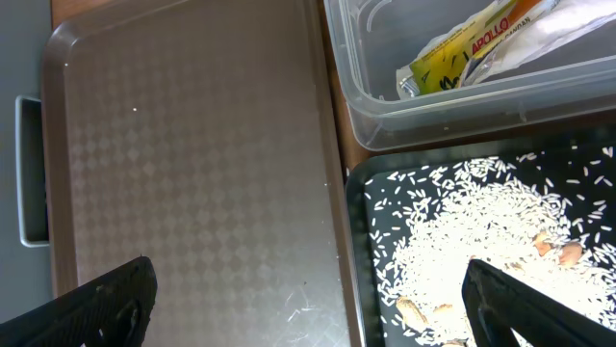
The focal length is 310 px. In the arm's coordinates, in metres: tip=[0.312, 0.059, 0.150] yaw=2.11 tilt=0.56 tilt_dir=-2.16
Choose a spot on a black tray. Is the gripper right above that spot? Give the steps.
Black tray: pixel (593, 139)
Spot straight below the gripper: (357, 232)
Error right in the picture ≈ 0.158 m
Error up in the picture ≈ 0.067 m
Picture right, in the arm's axes = (cos(yaw), sin(yaw)) = (cos(2.11), sin(2.11)) = (-0.513, 0.858)
Picture up, in the arm's axes = (-sin(yaw), cos(yaw)) = (-0.858, -0.513)
Move = error right × picture right + error up × picture up = 0.158 × (-0.513, 0.858) + 0.067 × (-0.858, -0.513) = (-0.139, 0.101) m
New position = tip + move = (0.312, 0.059) + (-0.139, 0.101) = (0.173, 0.160) m
Length of the move = √((-0.139)² + 0.101²) = 0.172 m
Lined up (within 0.02 m)? 0.172 ≥ 0.02, so no
